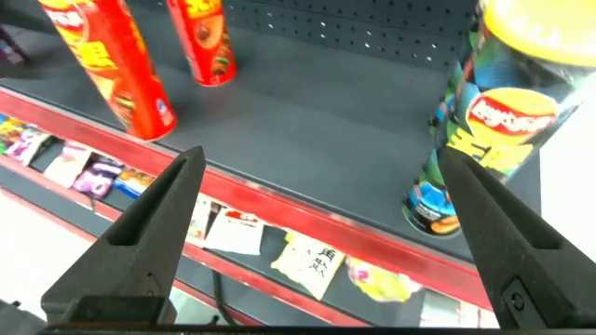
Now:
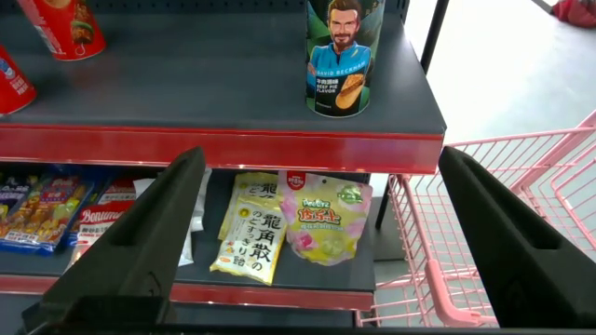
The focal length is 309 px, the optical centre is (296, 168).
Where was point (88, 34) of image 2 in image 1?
[224, 67]
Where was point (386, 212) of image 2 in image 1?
hidden
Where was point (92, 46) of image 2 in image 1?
[225, 75]
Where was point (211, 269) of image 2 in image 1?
[272, 266]
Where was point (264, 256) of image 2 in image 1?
[321, 271]
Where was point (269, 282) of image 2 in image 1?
[319, 296]
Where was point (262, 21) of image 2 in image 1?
[381, 71]
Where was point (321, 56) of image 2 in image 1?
[431, 192]
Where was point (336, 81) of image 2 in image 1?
[438, 215]
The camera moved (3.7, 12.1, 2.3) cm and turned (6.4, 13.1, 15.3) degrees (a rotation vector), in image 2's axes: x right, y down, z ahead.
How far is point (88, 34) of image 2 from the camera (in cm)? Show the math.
Same point in image 1: (224, 67)
Lens distortion: small
With the camera's turn undone = (224, 67) rotated by (-6.4, -13.1, -15.3) degrees = (126, 130)
Shift in y = 130 - 34 = 96 px
Pixels from centre = 130 - 168 = -38 px
Depth = (focal length · move down - pixels from centre · move ahead) / shift = (309 · 12.1 - (-38) · 2.3) / 96 = (3738.9 - (-87.4)) / 96 = 3826.3 / 96 = 39.9 cm
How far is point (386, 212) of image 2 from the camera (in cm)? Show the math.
Same point in image 1: hidden, so can't triangulate
Depth by eye ≈ 126.1 cm
